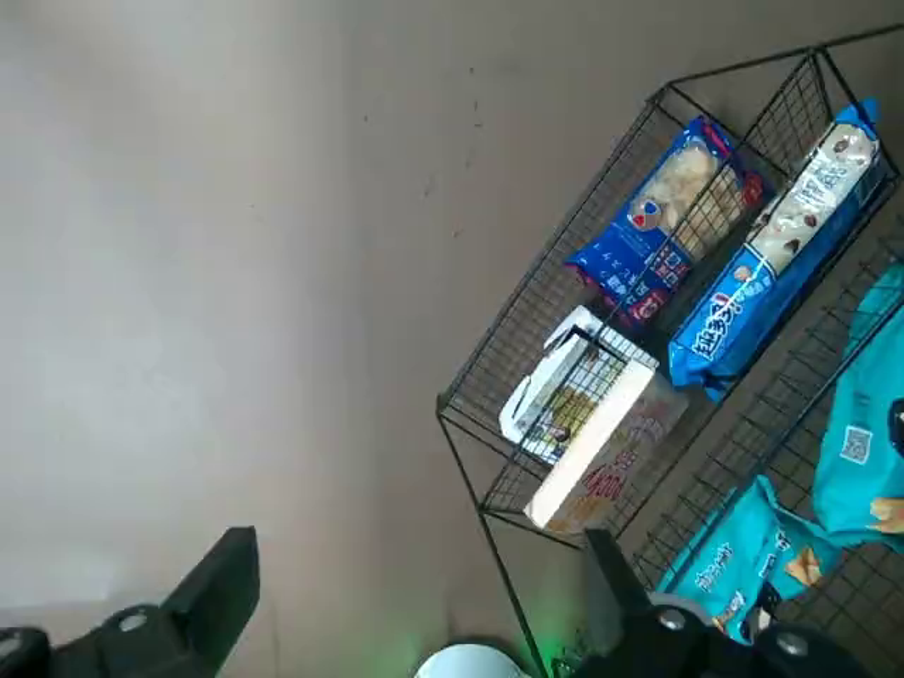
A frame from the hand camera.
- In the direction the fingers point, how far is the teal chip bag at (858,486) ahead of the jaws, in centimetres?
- Approximately 8.1 centimetres
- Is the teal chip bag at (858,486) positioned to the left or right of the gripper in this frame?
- Right
